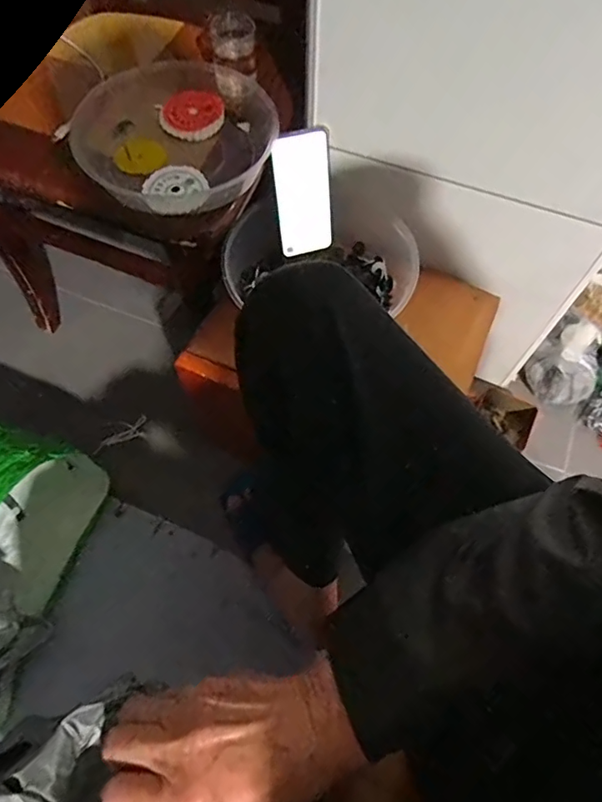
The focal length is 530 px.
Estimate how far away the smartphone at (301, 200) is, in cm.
69.9
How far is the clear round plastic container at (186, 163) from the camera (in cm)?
63.2
